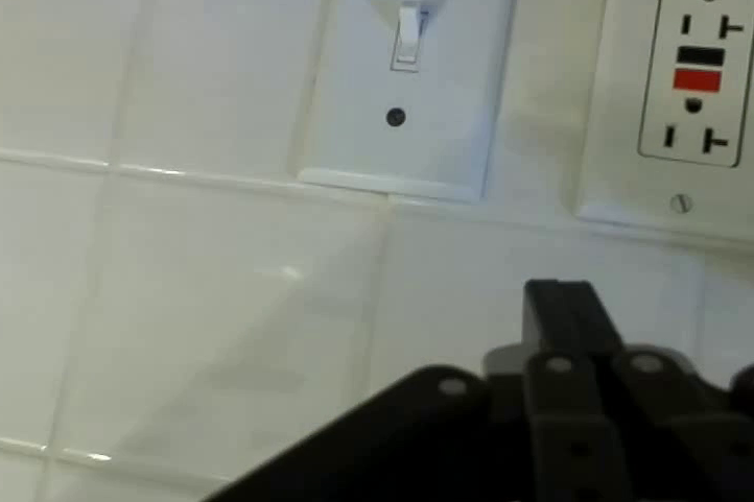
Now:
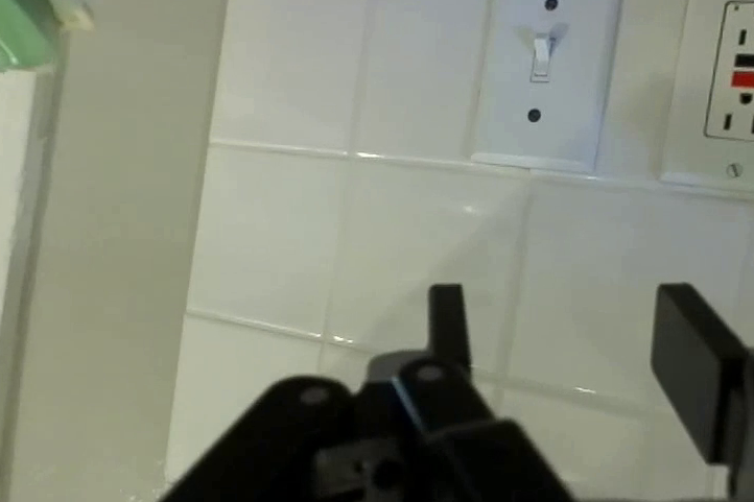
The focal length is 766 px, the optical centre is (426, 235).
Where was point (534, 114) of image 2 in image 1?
[395, 115]
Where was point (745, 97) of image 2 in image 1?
[692, 104]
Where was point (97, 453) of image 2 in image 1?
out of view
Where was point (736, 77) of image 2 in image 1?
[679, 77]
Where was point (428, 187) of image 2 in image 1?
[232, 218]
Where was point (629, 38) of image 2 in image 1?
[530, 18]
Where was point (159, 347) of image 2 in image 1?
out of view
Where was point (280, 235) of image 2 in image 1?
out of view
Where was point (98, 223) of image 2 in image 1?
out of view
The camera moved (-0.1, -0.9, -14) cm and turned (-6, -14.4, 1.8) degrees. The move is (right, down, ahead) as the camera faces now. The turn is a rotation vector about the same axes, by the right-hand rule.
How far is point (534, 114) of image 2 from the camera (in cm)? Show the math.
In image 1: (395, 115)
Lens distortion: small
Without the rotation = (395, 115) rotated by (6, 14.4, -1.8) degrees = (586, 25)
Parallax in y = 25 - 114 = -89 px
Pixels from centre = 25 - 235 = -210 px
Depth = (focal length * move down - pixels from centre * move ahead) / parallax = (766 * (-0.9) - (-210) * (-14)) / (-89) = (-689.4 - 2940) / (-89) = -3629.4 / (-89) = 40.8 cm
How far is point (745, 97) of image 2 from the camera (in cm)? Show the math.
In image 1: (692, 104)
Lens distortion: small
Without the rotation = (692, 104) rotated by (6, 14.4, -1.8) degrees = (939, -18)
Parallax in x = 939 - 745 = 194 px
Pixels from centre = 939 - 426 = 513 px
Depth = (focal length * move right - pixels from centre * move ahead) / parallax = (766 * (-0.1) - 513 * (-14)) / 194 = (-76.6 - (-7182)) / 194 = 7105.4 / 194 = 36.6 cm
